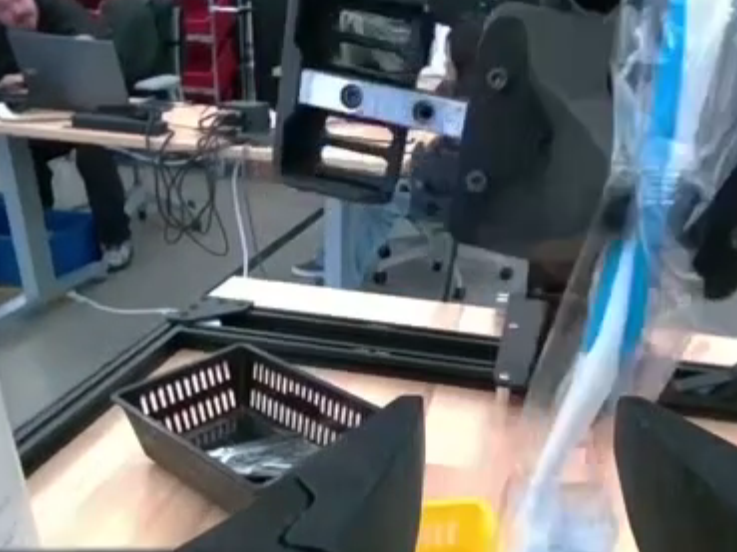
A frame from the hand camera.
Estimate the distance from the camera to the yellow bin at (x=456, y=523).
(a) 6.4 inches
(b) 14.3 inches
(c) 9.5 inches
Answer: (b)
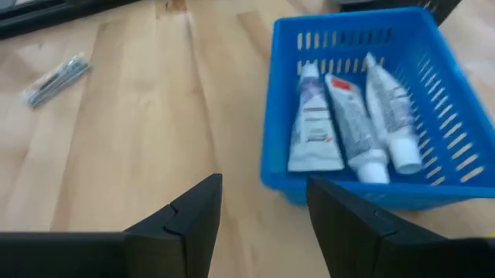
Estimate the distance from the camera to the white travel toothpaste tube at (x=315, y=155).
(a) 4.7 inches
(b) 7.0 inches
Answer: (b)
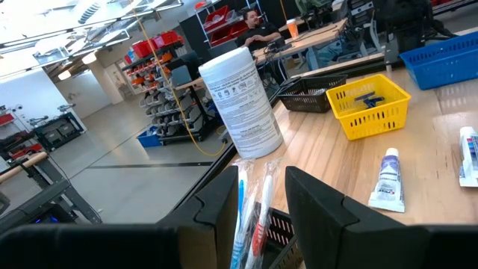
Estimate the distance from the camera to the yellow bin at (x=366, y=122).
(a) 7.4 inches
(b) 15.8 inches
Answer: (b)
